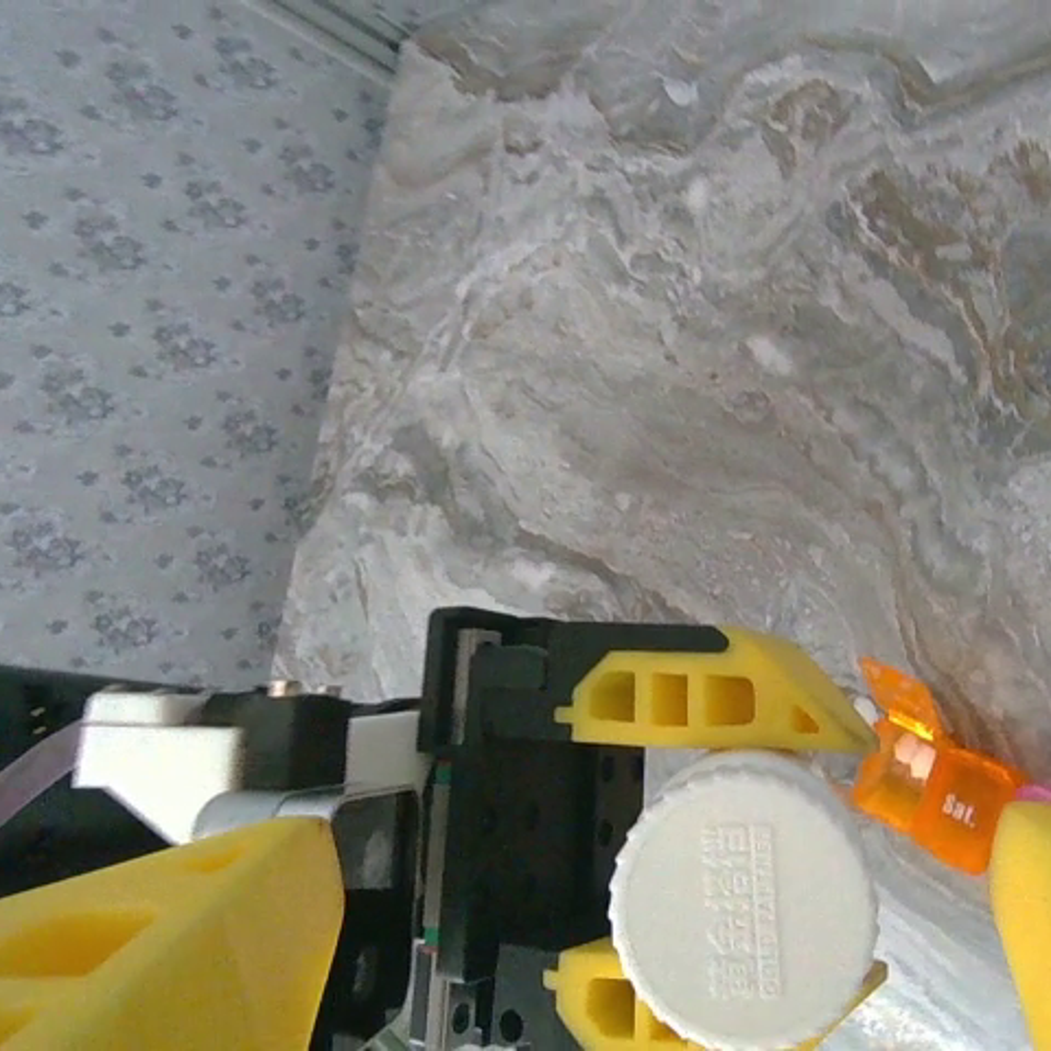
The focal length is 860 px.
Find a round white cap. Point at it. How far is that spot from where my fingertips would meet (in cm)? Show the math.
Where the fingertips would meet: pixel (665, 850), depth ≈ 9.3 cm
Round white cap: pixel (743, 909), depth ≈ 12.8 cm
Ahead = object depth − fingertip depth = 12.8 − 9.3 = 3.5 cm
Right of the fingertips ≈ 1.2 cm
Down from the fingertips ≈ 2.2 cm
Straight-line distance = √(ahead² + right² + down²) = √(3.5² + 1.2² + 2.2²) = 4.3 cm
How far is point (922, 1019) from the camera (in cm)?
33.1
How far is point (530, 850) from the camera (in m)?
0.198
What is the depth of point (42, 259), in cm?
60.4
